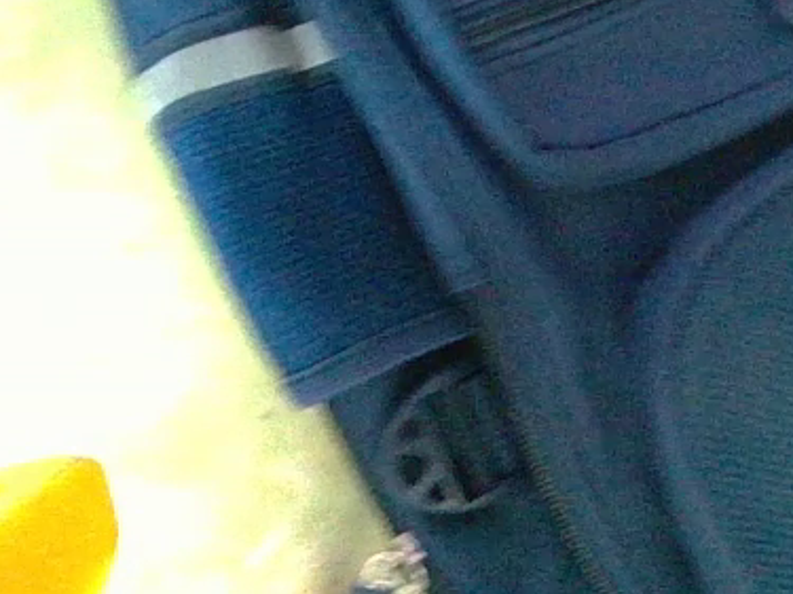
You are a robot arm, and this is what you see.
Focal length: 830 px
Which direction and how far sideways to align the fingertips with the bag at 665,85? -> 3.1 cm right
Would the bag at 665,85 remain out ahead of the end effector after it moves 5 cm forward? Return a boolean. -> true
